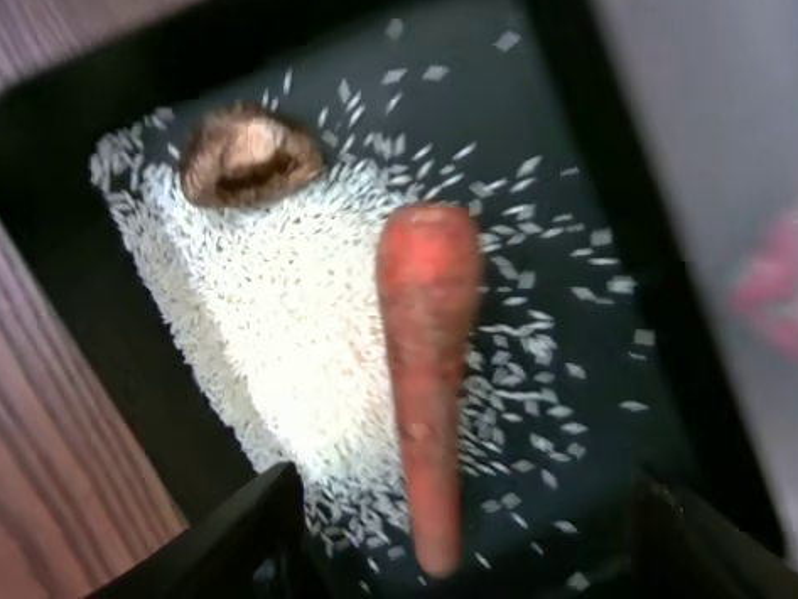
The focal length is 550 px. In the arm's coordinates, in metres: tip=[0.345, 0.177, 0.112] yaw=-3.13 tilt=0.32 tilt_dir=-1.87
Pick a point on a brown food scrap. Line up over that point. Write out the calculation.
Brown food scrap: at (253, 159)
Spot straight below the gripper: (439, 357)
Error right in the picture: about -0.057 m
Error up in the picture: about 0.064 m
Picture right, in the arm's axes = (cos(yaw), sin(yaw)) = (cos(-3.13), sin(-3.13)) = (-1.000, -0.012)
Picture up, in the arm's axes = (-sin(yaw), cos(yaw)) = (0.012, -1.000)
Move = error right * picture right + error up * picture up = -0.057 * (-1.000, -0.012) + 0.064 * (0.012, -1.000) = (0.058, -0.063) m
Goal = tip + move = (0.345, 0.177) + (0.058, -0.063) = (0.403, 0.114) m
Distance to move = sqrt(0.058^2 + (-0.063)^2) = 0.086 m
Lined up before the move (within 0.02 m)? 0.086 >= 0.02, so no
